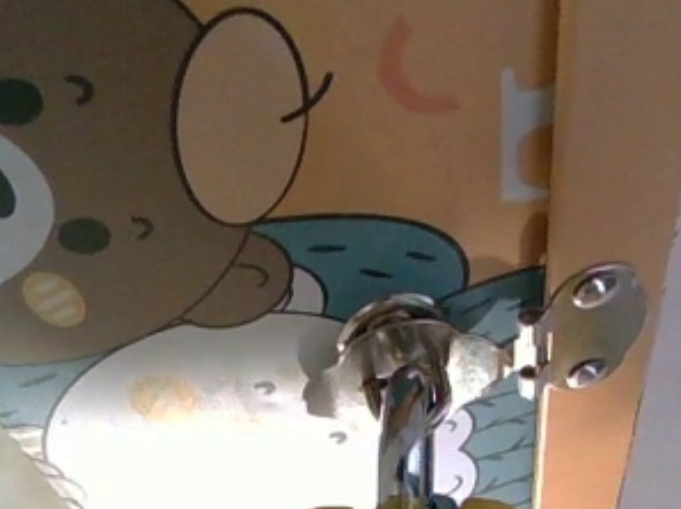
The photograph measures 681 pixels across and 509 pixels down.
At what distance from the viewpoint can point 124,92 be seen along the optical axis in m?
0.070

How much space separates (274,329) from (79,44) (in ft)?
0.121

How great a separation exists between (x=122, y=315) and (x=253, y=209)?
0.020 metres

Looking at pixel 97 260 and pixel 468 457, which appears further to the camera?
pixel 468 457

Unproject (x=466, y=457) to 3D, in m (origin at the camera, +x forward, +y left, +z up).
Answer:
(0.112, -0.016, -0.025)

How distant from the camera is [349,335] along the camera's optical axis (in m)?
0.092

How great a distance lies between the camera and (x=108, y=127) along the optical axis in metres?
0.072

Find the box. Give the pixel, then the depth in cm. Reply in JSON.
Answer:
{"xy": [129, 17], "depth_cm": 6.6}

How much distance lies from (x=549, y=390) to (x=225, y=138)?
50 mm

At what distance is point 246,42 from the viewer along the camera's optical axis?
0.221 ft

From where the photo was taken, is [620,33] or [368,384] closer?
[620,33]

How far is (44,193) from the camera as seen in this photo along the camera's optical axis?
77mm

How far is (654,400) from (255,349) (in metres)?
0.649

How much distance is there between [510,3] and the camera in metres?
0.065

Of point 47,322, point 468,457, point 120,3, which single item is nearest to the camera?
point 120,3

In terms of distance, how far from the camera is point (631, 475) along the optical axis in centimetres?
67.9

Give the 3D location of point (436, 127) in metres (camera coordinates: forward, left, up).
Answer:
(0.073, -0.008, 0.010)

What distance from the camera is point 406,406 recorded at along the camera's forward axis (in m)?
0.086
